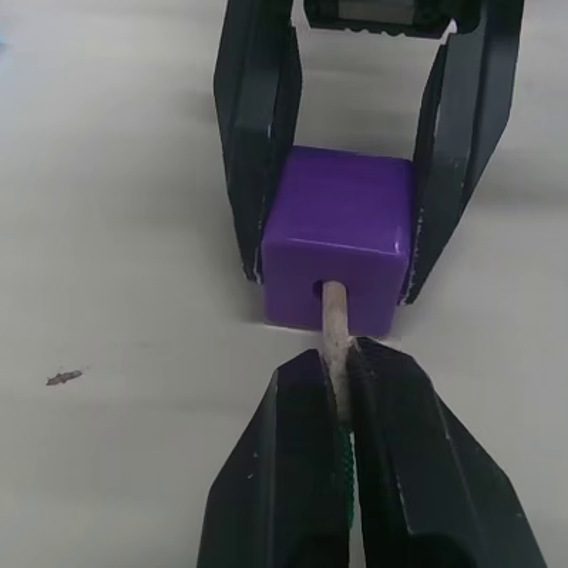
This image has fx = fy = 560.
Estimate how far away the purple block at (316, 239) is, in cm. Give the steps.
Real size ≈ 2.9 cm
Edges: (264, 233), (410, 250)
Apparent size = √((410 - 264)² + (250 - 233)²) = 147 px
Distance from the camera = focal length · real size / apparent size = 560 · 2.9 / 147 = 11.0 cm
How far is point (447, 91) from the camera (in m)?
0.11
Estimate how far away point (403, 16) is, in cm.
13.7
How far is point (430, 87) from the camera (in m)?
0.12
